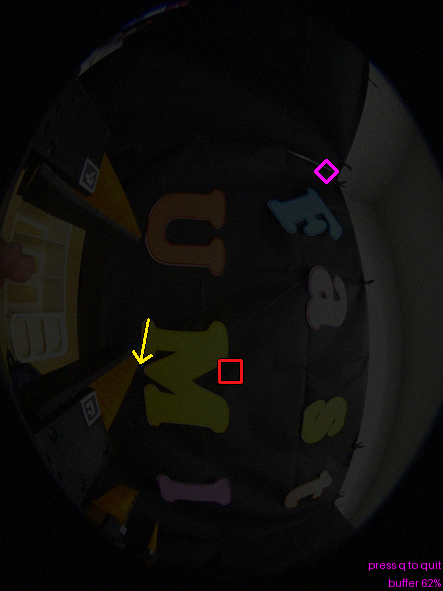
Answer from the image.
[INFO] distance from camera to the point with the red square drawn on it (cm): 50.3
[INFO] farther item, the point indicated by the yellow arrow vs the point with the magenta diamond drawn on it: point with the magenta diamond drawn on it
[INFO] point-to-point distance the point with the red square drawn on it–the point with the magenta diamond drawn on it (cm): 102.8
